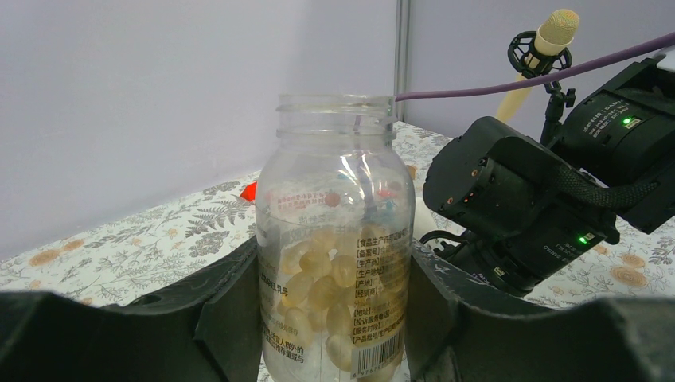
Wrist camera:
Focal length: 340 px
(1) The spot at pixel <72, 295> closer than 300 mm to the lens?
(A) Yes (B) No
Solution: (B)
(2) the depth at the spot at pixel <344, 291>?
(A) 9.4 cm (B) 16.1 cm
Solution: (A)
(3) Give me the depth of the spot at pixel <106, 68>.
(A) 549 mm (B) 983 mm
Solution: (A)
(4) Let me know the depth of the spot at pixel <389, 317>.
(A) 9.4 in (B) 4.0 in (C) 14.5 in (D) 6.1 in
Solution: (B)
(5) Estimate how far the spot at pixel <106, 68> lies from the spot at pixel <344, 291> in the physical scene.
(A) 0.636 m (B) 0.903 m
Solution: (A)
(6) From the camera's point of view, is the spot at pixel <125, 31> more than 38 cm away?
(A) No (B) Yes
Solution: (B)
